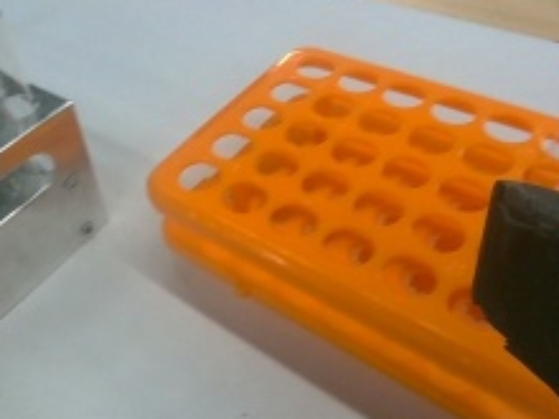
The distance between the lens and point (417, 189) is 0.217 m.
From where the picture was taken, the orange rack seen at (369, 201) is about 0.216 m away.
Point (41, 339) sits 0.224 m from the camera.
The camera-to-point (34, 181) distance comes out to 0.225 m.
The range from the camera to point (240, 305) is 0.237 m.
